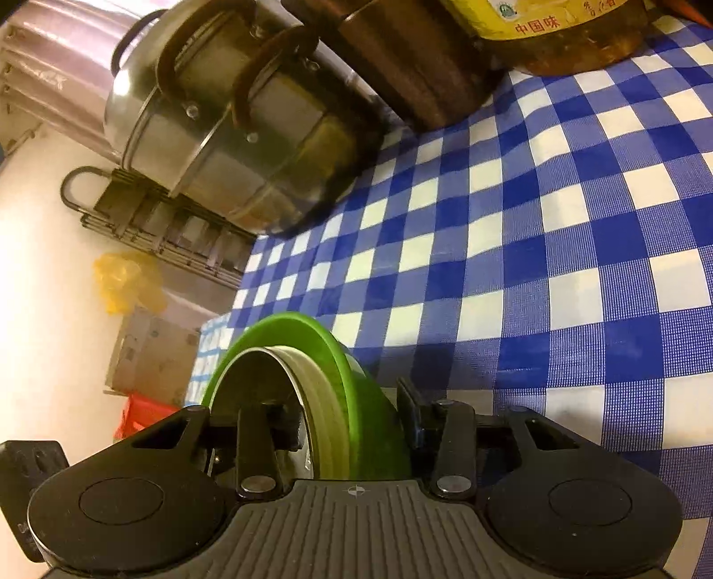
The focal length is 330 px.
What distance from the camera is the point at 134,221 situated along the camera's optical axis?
5.638ft

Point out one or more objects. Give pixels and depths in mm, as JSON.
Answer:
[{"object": "yellow bag", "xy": [125, 281], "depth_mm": 1494}, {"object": "green bowl", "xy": [312, 330], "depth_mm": 132}]

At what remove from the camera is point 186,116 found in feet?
0.772

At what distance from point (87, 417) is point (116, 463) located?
1.904m

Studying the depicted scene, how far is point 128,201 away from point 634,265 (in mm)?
2361

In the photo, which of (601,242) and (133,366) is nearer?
(601,242)

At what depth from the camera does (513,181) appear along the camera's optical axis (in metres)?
0.192

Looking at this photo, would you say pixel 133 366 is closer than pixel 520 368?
No

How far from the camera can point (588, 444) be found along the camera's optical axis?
6.1cm

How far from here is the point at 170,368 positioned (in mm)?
1379

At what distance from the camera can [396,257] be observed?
0.246 m

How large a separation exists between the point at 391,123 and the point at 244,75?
0.686ft

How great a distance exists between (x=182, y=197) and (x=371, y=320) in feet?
7.295

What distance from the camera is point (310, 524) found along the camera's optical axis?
47 mm

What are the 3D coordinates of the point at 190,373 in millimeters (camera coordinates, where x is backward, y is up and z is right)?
(-1452, -312, -789)

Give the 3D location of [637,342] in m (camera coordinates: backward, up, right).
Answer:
(-0.101, -0.014, 0.117)

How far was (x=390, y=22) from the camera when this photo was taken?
19.7cm
